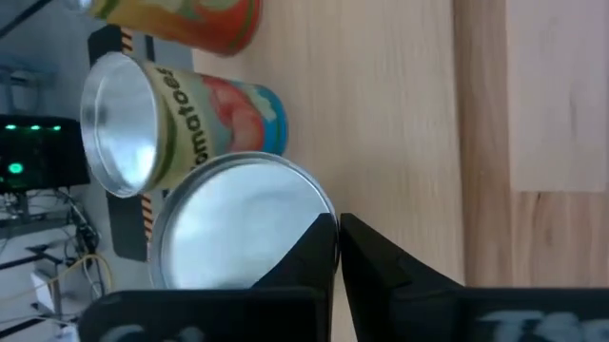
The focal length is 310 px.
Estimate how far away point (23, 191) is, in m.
1.90
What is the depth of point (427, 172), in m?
0.17
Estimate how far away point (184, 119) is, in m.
0.14
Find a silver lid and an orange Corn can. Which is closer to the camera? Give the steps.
Silver lid: pixel (119, 122), depth ~ 15.2 cm
Orange Corn can: pixel (212, 25), depth ~ 19.4 cm
Compare the depths: 15.2 < 19.4
Answer: silver lid
